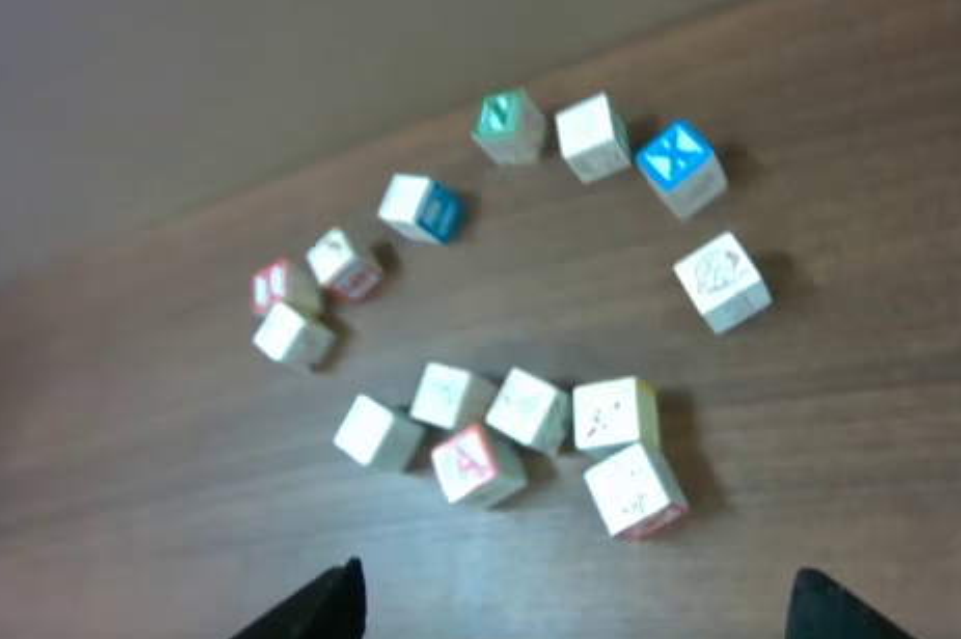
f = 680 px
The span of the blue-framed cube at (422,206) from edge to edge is 47 mm.
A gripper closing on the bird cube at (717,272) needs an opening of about 30 mm.
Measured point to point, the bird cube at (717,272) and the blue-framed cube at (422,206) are 190 mm apart.
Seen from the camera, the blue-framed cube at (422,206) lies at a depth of 400 mm.
